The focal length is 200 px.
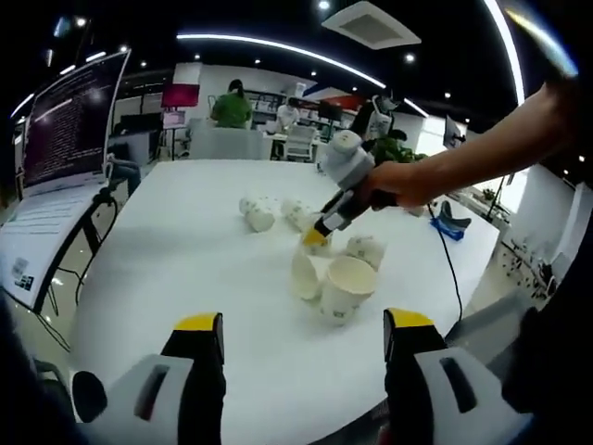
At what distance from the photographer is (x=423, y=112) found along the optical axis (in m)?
4.418

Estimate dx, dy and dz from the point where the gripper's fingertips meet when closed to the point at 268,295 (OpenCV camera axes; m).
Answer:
(-0.051, 0.069, 0.179)

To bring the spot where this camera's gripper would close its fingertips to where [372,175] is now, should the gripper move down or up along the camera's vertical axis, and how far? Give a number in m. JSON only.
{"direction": "up", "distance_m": 0.115}

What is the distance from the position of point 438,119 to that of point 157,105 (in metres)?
7.607

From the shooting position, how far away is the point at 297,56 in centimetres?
340.1

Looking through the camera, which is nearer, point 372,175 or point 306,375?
point 306,375

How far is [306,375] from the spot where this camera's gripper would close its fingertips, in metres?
0.159

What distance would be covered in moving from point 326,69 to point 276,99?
1.583 meters

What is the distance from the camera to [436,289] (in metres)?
0.370

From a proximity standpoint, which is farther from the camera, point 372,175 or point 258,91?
point 258,91

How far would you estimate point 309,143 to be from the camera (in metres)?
3.064

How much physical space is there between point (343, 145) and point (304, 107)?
5.361 m

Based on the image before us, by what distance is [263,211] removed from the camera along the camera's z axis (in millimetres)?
440

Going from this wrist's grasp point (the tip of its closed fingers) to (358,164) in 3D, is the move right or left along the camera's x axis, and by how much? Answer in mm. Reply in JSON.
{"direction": "right", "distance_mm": 79}

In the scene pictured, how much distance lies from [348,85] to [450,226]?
5.761 m

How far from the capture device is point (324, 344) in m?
0.240

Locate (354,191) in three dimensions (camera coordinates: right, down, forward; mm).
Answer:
(77, -45, 273)

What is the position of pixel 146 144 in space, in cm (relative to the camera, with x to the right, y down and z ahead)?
(-297.9, -151.3, 268.7)

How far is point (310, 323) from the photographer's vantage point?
0.270 meters

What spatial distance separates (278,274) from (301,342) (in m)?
0.140

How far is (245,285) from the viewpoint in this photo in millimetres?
313

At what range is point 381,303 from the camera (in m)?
0.323

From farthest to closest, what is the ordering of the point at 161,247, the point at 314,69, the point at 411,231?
the point at 314,69, the point at 411,231, the point at 161,247

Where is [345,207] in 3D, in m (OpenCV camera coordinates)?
(0.064, -0.022, 0.279)

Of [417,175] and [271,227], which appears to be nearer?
[417,175]

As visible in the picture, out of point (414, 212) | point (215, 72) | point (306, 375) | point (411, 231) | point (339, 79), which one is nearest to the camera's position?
point (306, 375)

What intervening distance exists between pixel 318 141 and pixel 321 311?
11.666 feet
